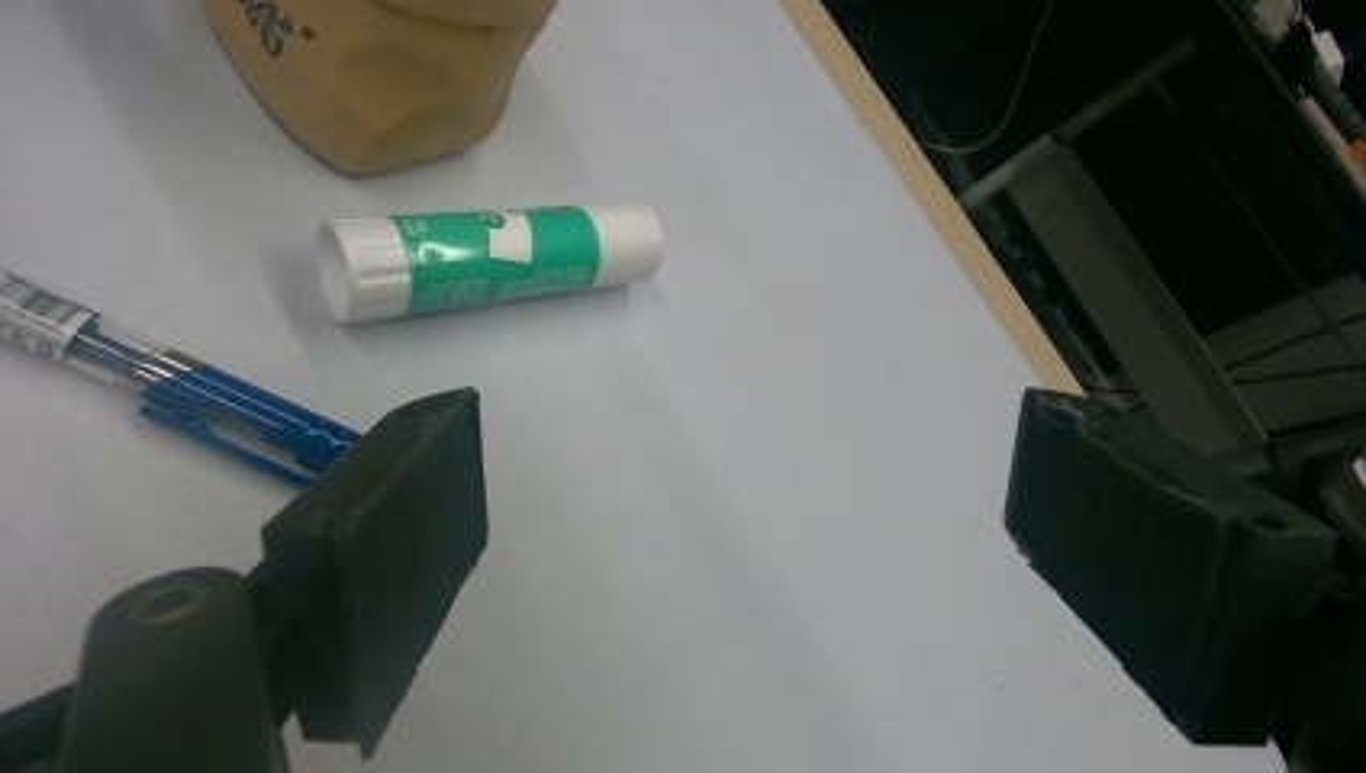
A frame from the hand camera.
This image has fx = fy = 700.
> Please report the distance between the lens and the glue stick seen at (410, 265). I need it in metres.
0.167 m.
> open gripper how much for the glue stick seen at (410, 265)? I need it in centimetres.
2.2 cm.
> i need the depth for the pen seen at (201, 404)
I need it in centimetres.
14.3 cm.
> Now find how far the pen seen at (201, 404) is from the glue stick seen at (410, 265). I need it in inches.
2.1 in.
